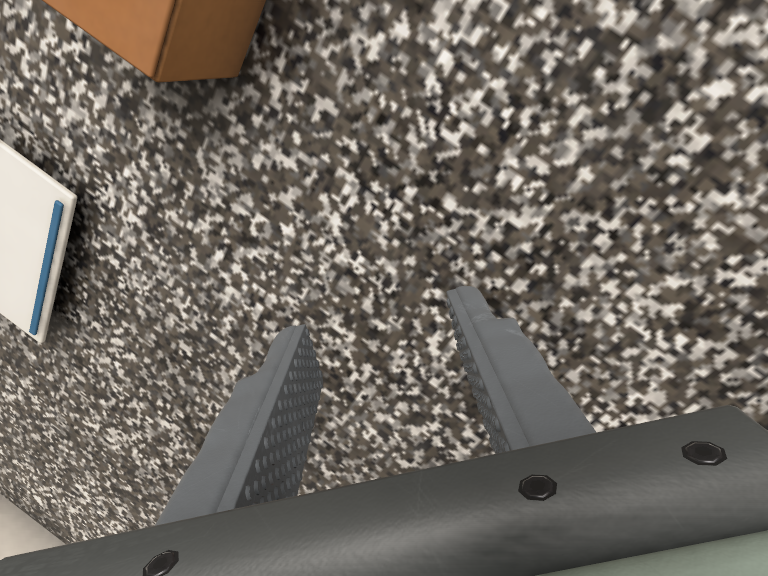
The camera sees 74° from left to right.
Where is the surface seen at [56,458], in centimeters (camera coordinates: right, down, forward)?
(-30.7, 16.0, 47.8)

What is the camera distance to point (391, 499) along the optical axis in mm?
69

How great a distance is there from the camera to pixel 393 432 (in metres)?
0.328

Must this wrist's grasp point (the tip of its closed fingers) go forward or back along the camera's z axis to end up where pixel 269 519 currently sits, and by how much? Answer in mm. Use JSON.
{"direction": "back", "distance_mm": 114}

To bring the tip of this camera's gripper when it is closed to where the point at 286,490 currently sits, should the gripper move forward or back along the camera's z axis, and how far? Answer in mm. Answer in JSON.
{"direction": "back", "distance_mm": 64}

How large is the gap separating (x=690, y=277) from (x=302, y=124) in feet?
0.661

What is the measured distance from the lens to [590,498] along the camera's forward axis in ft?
0.199

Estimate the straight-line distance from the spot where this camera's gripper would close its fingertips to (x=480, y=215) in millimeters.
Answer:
99

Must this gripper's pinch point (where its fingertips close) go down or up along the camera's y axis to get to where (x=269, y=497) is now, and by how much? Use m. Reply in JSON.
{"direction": "down", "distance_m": 0.028}

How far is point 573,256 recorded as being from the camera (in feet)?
0.806

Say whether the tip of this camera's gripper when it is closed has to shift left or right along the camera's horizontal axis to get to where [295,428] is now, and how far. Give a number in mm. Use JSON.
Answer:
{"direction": "left", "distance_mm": 24}

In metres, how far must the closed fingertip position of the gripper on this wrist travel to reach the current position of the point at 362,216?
0.106

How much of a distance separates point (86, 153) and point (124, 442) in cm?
24.4

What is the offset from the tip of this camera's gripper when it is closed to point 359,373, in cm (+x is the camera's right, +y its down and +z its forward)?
(-1.5, 3.6, 13.3)

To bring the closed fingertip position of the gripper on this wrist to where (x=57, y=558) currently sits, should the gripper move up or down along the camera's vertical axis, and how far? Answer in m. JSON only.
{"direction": "down", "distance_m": 0.022}

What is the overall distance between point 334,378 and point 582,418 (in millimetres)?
246

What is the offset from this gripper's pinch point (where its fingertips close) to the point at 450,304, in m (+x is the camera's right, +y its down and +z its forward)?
(0.023, -0.012, -0.014)

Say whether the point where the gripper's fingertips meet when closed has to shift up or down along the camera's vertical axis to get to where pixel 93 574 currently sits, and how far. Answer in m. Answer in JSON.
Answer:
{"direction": "down", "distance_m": 0.021}

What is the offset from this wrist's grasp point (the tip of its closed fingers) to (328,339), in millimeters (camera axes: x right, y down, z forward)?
(-34, 14, 130)

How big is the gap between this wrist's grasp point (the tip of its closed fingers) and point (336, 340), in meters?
0.133
